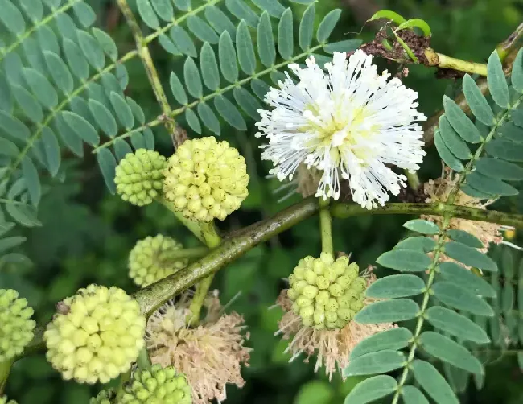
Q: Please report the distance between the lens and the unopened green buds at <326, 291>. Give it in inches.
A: 4.3 inches
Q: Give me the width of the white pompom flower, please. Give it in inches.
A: 0.9 inches
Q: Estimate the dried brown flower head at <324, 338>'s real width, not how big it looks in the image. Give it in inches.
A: 0.6 inches
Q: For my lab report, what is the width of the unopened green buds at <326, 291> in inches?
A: 0.4 inches
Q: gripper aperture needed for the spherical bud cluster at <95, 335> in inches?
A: 0.5 inches
